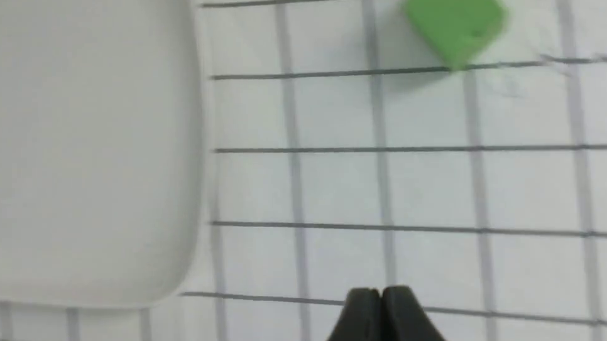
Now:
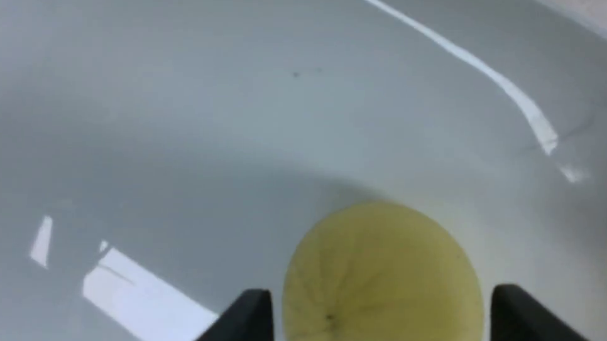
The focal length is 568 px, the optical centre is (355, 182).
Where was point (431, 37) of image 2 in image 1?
out of view
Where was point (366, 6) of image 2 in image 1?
out of view
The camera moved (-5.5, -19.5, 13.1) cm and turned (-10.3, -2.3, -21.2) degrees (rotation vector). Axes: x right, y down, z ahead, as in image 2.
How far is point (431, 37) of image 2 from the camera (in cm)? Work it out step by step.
Match in image 1: out of view, so can't triangulate
Estimated depth ≈ 16.5 cm
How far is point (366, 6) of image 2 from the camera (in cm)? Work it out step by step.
Match in image 1: out of view, so can't triangulate
Estimated depth ≈ 17.0 cm
